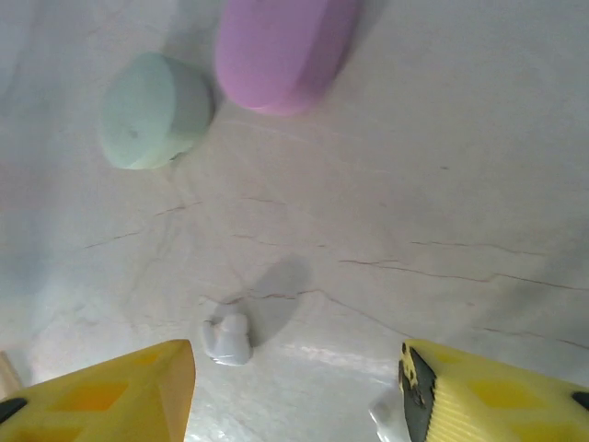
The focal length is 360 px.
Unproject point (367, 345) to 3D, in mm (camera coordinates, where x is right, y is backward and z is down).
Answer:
(28, -132, 45)

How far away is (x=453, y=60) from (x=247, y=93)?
0.213 feet

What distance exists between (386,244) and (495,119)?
0.165 feet

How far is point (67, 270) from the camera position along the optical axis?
0.840 feet

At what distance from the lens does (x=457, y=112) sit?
108 millimetres

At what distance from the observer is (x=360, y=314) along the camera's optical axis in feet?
0.436

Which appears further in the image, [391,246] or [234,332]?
[234,332]

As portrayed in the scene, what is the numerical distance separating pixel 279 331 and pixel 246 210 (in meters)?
0.054

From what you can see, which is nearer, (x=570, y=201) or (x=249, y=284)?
(x=570, y=201)

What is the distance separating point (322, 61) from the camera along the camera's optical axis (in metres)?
0.112

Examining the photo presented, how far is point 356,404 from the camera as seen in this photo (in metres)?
0.137

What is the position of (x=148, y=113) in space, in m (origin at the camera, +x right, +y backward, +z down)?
(-0.058, -0.147, -0.044)

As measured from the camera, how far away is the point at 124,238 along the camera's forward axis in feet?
0.696

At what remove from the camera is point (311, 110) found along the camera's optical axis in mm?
135

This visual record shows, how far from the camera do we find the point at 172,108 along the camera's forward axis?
0.464 ft

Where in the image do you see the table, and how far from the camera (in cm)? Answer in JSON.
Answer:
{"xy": [442, 184], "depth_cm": 11.3}
